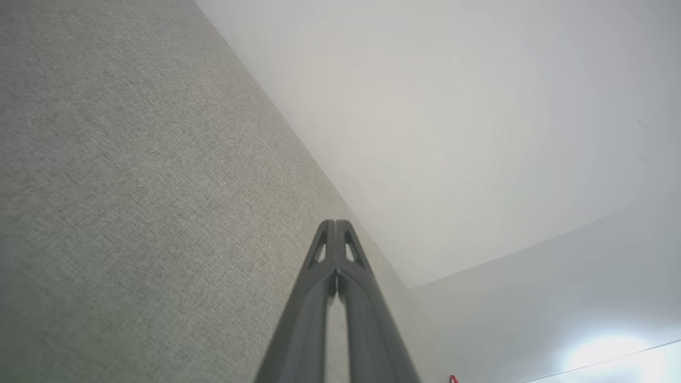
[request] Distance of the spot at pixel x=263, y=136 from the lens?
[reply] About 34.3 centimetres.
[request] Distance of the spot at pixel x=415, y=273 from the lens?
[reply] About 80.3 centimetres.
[request] Distance of the spot at pixel x=209, y=326 from the lens?
[reply] About 17.0 centimetres.
[request] Distance of the spot at pixel x=211, y=106 from the lens?
[reply] About 27.7 centimetres.
[request] Distance of the spot at pixel x=366, y=198 from the lens?
[reply] About 68.3 centimetres.
[request] Distance of the spot at pixel x=295, y=80 from the lens?
[reply] About 55.6 centimetres.
